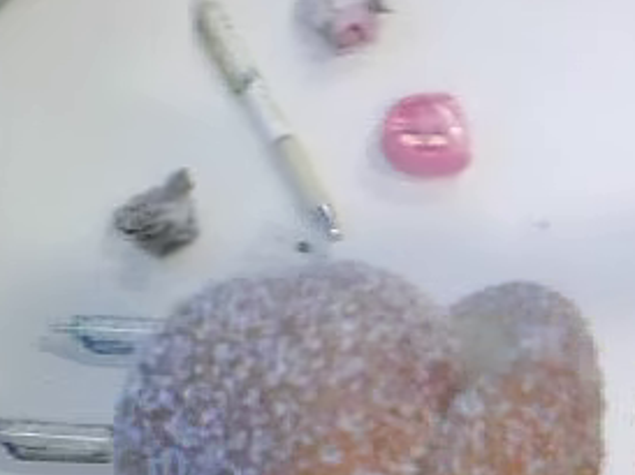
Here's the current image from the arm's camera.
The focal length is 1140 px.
Q1. What distance separates the surface at <91, 327> from the camera, in inches? Round it. Leave out the unit.
A1. 18

Q2. Compared with the surface at <84, 258>, is the surface at <411, 399> closer to the camera? (Y/N)
A2. Y

Q3. Find the distance between the surface at <411, 399> and the surface at <56, 195>. In inches, please. Round it. Leave out the unit.
A3. 17

Q4. What's the depth to the surface at <543, 119>, in inches? Round it. Leave out the unit.
A4. 21

Q5. distance camera the surface at <358, 84>
In inches, please. Round it. Leave out the unit.
A5. 22

